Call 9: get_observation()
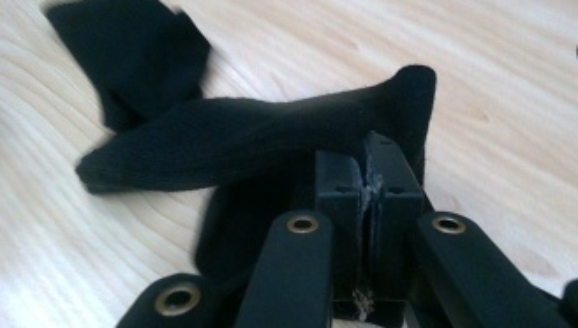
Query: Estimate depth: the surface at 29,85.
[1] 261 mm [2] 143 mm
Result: 1
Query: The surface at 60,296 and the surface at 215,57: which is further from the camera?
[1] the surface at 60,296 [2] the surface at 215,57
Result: 2
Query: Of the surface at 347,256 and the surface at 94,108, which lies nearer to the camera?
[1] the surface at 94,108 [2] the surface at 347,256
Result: 2
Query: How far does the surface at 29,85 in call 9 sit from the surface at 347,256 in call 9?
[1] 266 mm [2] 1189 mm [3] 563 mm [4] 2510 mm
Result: 1
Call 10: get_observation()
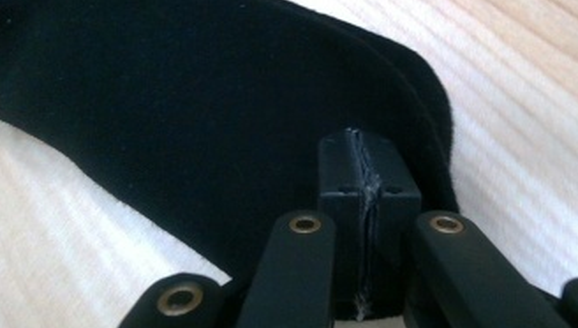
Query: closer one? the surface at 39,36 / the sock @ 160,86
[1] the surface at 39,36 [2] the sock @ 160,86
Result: 2
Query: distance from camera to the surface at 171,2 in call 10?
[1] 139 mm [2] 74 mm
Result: 1
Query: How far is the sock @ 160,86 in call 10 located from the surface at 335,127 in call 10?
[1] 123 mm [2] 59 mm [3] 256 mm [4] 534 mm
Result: 2
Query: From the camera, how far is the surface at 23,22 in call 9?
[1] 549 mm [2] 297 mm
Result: 2
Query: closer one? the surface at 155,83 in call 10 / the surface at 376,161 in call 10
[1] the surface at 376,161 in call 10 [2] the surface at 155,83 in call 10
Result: 1
